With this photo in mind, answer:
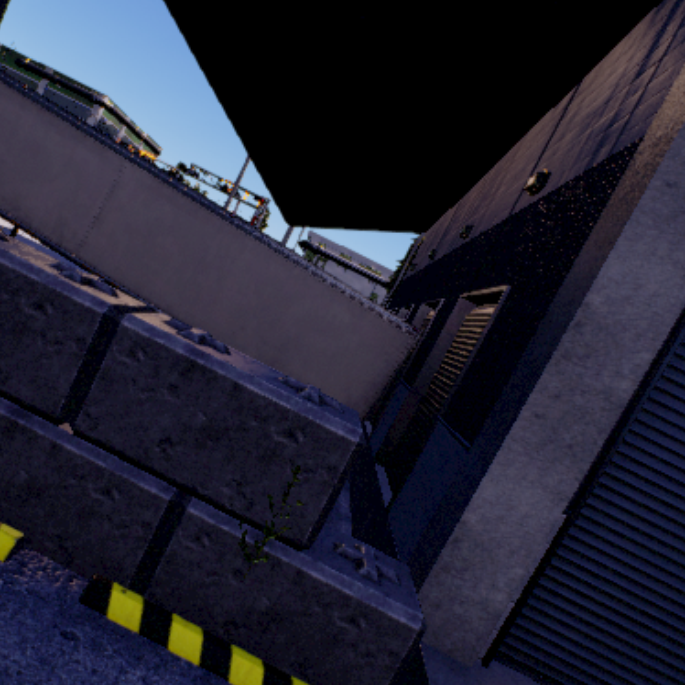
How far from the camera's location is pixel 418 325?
16.0 meters

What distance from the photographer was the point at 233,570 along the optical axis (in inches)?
161

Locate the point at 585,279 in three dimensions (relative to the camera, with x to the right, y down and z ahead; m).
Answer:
(1.94, -0.49, 5.05)

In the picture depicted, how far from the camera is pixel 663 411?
5273 mm

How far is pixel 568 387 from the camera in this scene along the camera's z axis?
4.88 metres

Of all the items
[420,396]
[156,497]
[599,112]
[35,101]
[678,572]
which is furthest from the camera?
[35,101]

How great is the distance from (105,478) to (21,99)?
1231 cm

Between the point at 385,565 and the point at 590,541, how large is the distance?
1949 millimetres

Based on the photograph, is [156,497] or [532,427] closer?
[156,497]

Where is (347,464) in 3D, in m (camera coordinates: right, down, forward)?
(0.01, 0.86, 4.07)

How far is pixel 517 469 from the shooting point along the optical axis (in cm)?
490

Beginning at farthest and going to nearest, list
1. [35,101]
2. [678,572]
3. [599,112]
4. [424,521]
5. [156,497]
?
1. [35,101]
2. [599,112]
3. [424,521]
4. [678,572]
5. [156,497]

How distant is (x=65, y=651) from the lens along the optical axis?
3265mm

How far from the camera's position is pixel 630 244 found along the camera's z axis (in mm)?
4837

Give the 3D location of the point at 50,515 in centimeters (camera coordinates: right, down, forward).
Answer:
(-217, 128, 405)

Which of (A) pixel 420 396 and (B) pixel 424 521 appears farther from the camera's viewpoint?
(A) pixel 420 396

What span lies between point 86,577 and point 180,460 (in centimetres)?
116

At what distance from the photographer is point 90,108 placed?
77.1m

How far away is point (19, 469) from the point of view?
13.3 feet

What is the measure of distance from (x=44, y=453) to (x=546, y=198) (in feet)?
24.2

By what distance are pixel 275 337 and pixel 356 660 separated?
9.51 metres

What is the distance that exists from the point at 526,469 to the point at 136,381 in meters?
3.17

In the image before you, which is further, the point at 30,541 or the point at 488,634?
the point at 488,634
